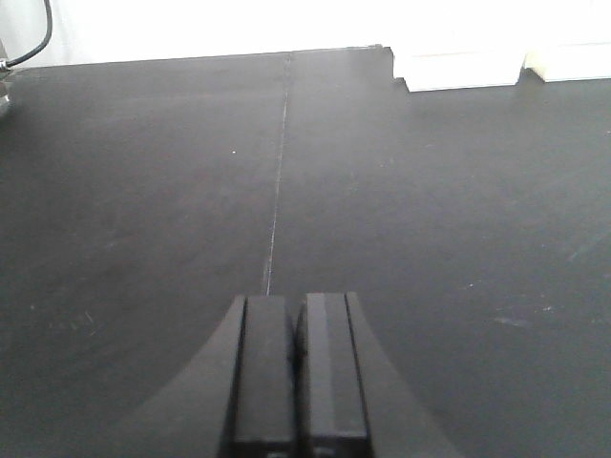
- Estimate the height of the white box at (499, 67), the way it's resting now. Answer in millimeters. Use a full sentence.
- As it sits, the white box at (499, 67) is 43 mm tall.
